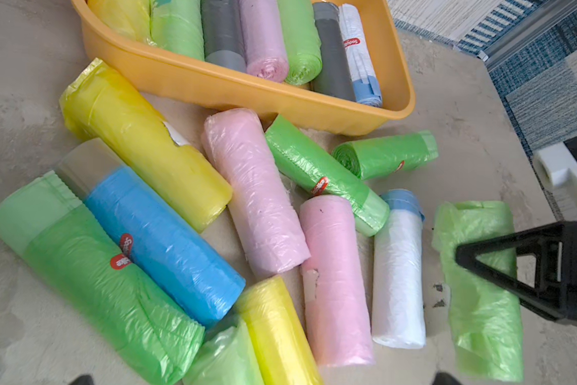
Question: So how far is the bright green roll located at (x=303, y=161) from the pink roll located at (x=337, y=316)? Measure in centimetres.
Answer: Roughly 13.1 centimetres in a straight line.

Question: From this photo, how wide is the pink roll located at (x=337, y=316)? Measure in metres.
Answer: Approximately 0.048 metres.

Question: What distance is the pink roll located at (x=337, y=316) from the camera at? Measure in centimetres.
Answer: 26.7 centimetres or so.

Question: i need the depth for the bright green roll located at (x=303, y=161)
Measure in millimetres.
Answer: The depth is 319 millimetres.

